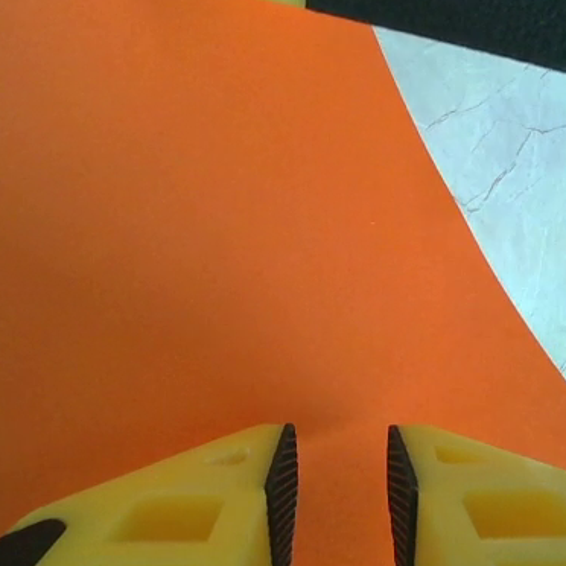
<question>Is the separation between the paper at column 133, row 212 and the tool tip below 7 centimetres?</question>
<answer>Yes.</answer>
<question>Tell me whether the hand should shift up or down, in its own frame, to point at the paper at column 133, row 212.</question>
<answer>Up.</answer>
